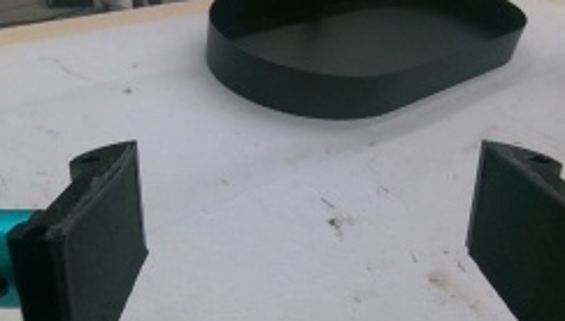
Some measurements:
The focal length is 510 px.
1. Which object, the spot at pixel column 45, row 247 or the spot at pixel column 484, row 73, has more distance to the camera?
the spot at pixel column 484, row 73
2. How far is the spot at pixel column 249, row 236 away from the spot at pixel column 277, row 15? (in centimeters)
25.4 centimeters
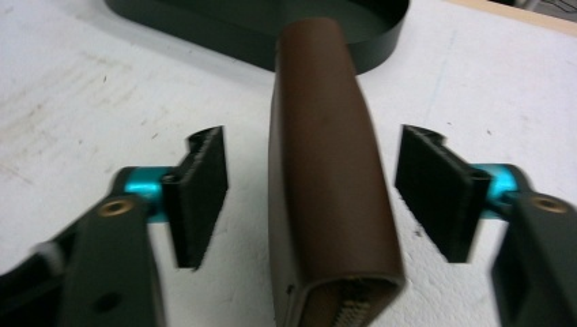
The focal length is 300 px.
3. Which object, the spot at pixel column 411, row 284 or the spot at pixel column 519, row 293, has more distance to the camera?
the spot at pixel column 411, row 284
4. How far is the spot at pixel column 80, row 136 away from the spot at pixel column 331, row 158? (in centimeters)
16.8 centimeters
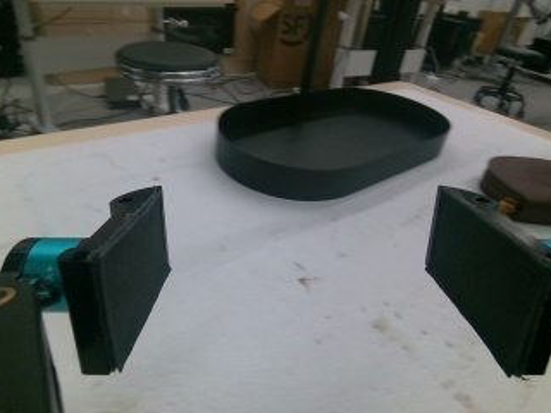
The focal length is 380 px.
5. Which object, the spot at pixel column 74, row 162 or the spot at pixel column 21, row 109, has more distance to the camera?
the spot at pixel column 21, row 109
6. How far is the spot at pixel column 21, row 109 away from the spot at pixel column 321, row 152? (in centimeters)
183.4 centimeters
